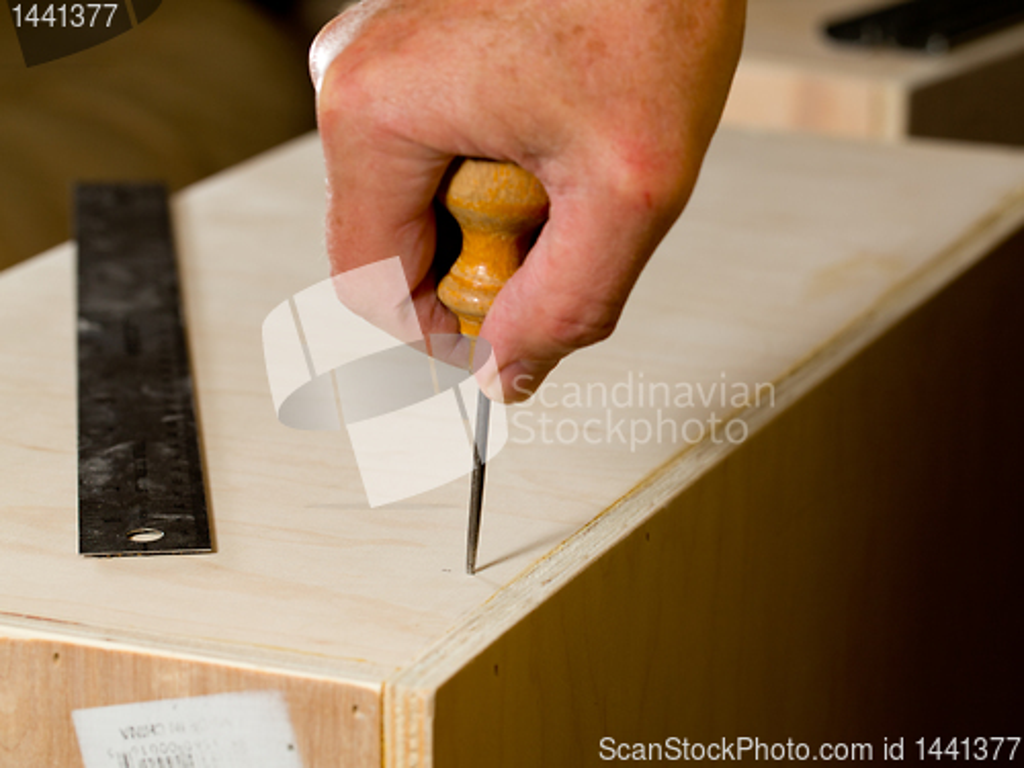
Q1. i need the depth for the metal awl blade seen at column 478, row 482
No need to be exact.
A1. Close to 54 cm.

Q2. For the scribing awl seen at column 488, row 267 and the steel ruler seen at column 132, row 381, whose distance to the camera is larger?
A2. The more distant is the steel ruler.

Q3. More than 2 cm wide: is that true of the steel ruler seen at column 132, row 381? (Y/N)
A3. Y

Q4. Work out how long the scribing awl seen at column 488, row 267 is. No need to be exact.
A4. I'd say 10 cm.

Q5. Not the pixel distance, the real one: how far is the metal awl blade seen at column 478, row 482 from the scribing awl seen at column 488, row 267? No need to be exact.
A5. approx 7 cm

